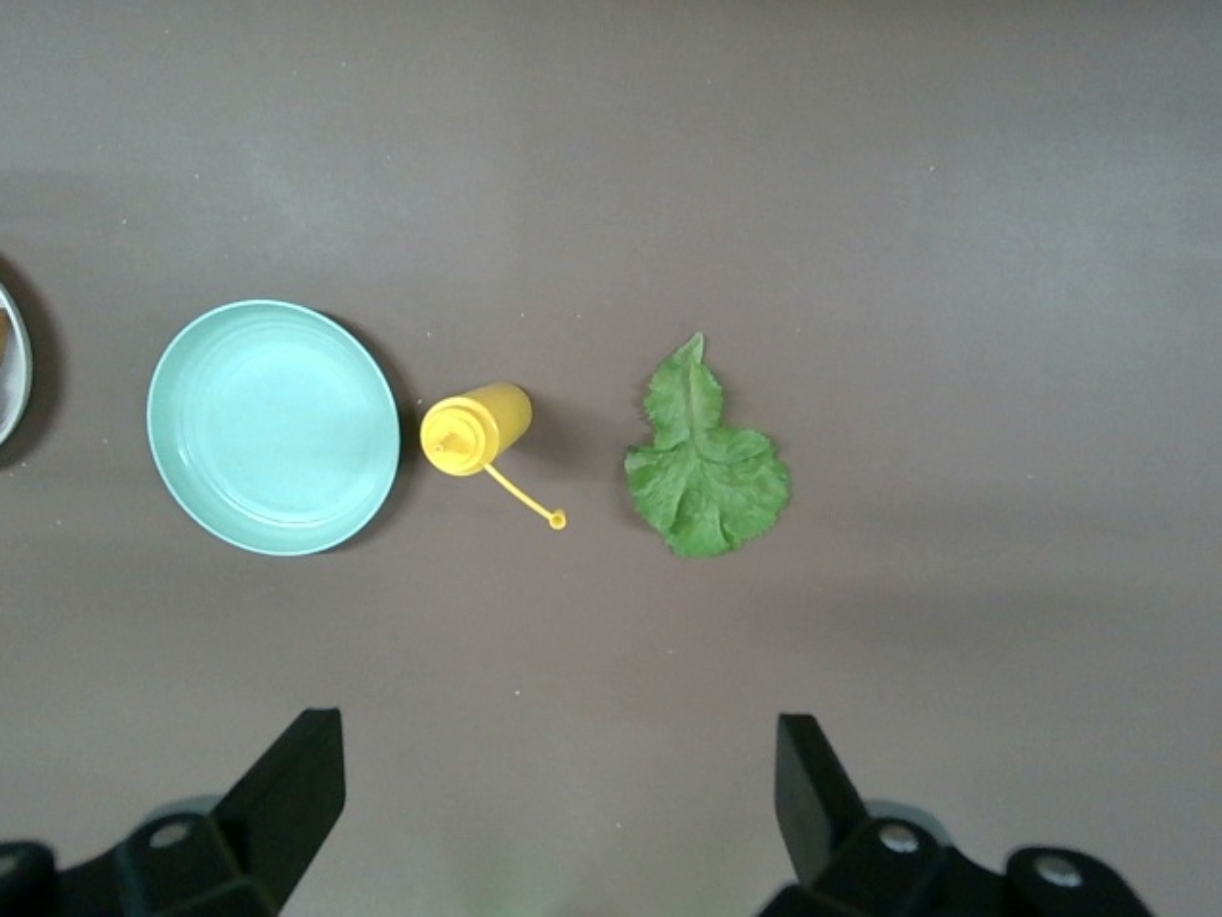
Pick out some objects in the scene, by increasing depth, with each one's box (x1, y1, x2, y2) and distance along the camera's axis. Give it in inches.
- yellow squeeze bottle: [420, 382, 567, 531], 16.8 in
- green leaf: [624, 332, 790, 558], 22.5 in
- turquoise plate: [147, 300, 401, 556], 23.0 in

